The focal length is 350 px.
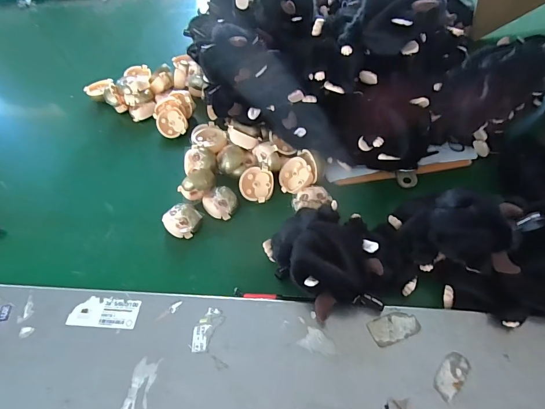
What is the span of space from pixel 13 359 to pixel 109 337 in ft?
0.33

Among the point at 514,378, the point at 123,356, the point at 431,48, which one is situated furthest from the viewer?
the point at 431,48

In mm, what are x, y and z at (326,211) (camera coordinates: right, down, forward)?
(60, 8, 385)

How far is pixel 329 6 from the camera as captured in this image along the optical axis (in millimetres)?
517

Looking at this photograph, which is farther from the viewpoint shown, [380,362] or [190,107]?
[190,107]

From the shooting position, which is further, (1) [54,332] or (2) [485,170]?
(2) [485,170]

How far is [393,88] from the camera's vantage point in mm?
454

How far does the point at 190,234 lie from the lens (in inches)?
18.34

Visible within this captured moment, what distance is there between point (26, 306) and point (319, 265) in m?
0.34

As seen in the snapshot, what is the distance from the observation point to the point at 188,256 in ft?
1.49

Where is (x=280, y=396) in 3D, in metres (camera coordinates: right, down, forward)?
(0.007, 0.178, 0.323)

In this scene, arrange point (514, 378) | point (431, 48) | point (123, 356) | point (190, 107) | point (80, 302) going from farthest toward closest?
point (190, 107) > point (431, 48) > point (80, 302) > point (123, 356) > point (514, 378)

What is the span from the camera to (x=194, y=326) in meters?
0.37

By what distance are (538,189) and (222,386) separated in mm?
402

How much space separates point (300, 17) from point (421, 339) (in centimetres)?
39.7

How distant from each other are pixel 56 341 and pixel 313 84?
42.7 cm

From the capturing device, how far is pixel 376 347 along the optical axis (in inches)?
13.42

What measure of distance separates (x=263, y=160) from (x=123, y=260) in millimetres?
231

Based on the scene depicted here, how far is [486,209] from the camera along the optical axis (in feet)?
1.12

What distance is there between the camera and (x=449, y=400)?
0.31 m

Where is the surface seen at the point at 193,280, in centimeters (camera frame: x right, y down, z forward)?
(-9.8, 9.4, 43.2)

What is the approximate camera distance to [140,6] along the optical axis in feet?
2.83

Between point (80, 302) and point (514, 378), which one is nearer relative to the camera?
point (514, 378)
